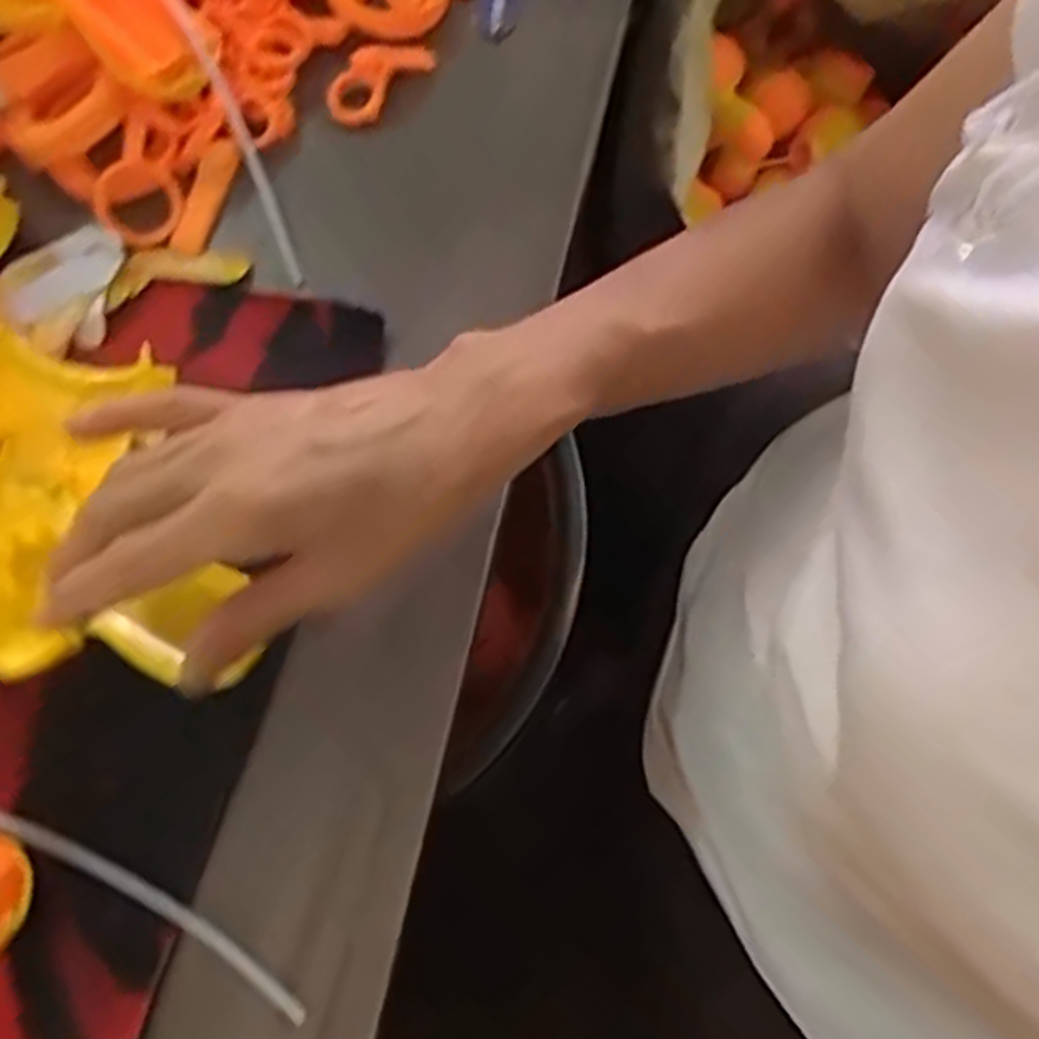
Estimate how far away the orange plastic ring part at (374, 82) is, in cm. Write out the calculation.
Endpoints: (335, 122), (420, 44)
True size ~ 5.2 cm
Size in the image = sqrt((420 - 335)**2 + (122 - 44)**2) = 115 px
Focal length ~ 990 px
Distance = focal length * true size / size in the image = 990 * 5.2 / 115 = 44.8 cm
